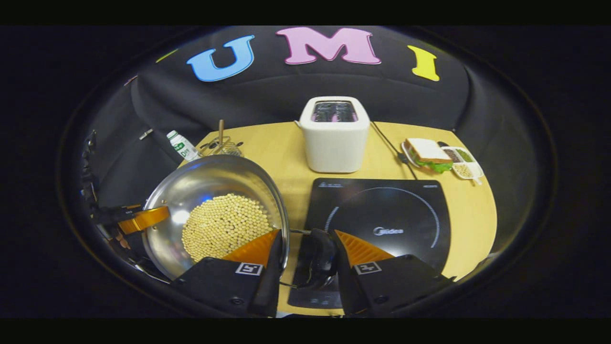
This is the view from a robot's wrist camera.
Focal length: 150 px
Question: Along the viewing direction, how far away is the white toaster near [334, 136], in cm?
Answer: About 21.8 cm from the camera.

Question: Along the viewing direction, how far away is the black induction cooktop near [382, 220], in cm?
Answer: About 20.3 cm from the camera.

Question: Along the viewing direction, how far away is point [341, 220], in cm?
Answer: About 21.9 cm from the camera.

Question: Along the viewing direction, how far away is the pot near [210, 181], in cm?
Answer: About 20.7 cm from the camera.

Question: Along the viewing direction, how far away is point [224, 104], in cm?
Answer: About 53.9 cm from the camera.

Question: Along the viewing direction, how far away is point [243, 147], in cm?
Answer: About 46.3 cm from the camera.

